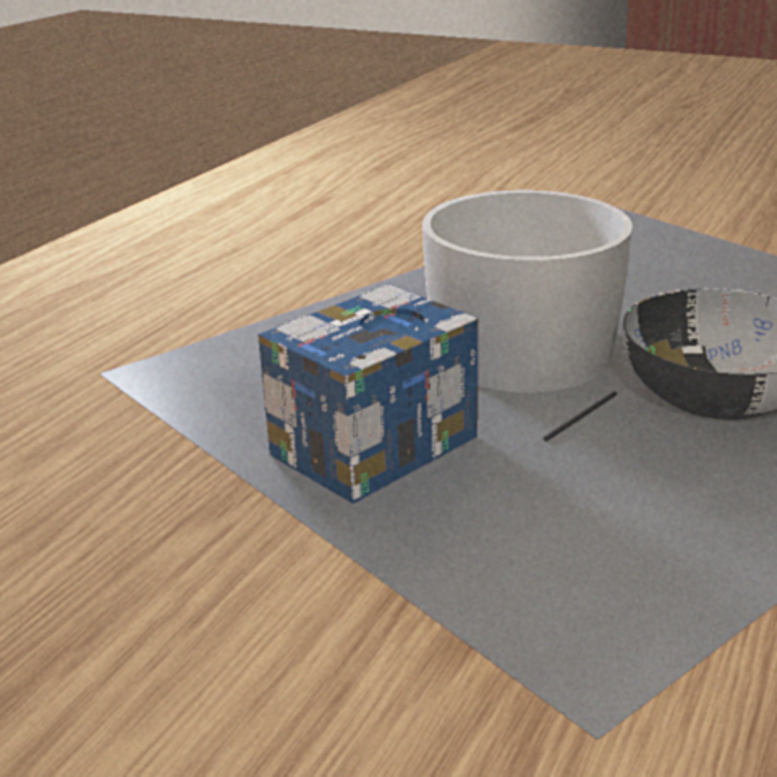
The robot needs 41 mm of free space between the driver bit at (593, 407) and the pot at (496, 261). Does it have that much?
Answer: no
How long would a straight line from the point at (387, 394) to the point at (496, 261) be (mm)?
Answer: 125 mm
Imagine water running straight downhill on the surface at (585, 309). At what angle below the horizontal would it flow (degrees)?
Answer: 86°
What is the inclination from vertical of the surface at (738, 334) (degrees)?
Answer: 36°
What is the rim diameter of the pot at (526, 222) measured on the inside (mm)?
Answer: 127 mm
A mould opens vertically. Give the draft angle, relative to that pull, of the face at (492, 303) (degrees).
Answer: 3°
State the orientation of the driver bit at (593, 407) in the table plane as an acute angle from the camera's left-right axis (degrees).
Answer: 46°
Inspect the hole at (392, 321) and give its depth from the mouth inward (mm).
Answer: 4 mm
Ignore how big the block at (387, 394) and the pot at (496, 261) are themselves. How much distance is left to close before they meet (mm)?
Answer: 40 mm
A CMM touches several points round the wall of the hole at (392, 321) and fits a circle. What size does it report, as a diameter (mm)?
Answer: 37 mm
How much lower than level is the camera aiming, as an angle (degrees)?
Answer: 28°
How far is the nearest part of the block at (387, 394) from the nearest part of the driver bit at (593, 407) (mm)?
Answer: 39 mm
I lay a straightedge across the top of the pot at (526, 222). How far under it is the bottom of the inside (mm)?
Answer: 89 mm
